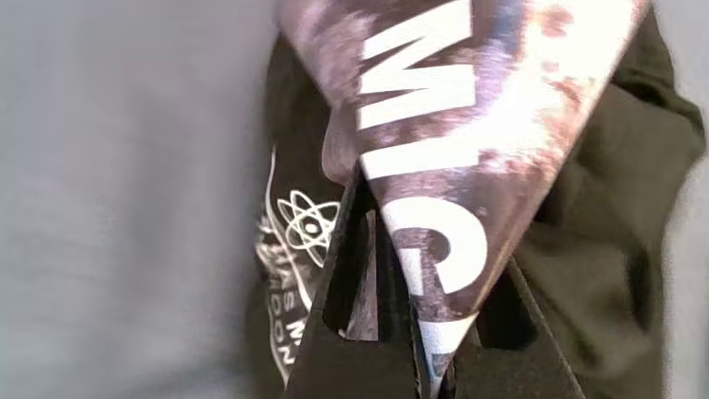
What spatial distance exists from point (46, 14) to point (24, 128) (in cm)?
4.2

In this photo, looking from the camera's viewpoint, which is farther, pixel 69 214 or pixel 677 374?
pixel 677 374

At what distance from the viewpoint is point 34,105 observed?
0.215 meters

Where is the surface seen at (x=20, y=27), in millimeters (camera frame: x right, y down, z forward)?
(-120, -62, 210)

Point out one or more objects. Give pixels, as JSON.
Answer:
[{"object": "garment", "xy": [591, 238]}]

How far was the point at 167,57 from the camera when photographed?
234 millimetres

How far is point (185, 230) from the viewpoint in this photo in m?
0.245

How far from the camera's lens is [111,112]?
227 millimetres

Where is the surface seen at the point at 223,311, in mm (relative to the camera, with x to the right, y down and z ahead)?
(-56, 48, 255)

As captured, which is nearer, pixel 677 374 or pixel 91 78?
pixel 91 78

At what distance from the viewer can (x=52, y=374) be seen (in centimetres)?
23.0

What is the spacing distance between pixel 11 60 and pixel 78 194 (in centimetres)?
5.4

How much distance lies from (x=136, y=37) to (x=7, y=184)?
0.237 feet

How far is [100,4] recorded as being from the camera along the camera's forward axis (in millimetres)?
221

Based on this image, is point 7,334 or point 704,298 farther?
point 704,298

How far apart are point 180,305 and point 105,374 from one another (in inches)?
1.53

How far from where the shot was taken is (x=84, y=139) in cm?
22.4

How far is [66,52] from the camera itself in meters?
0.218
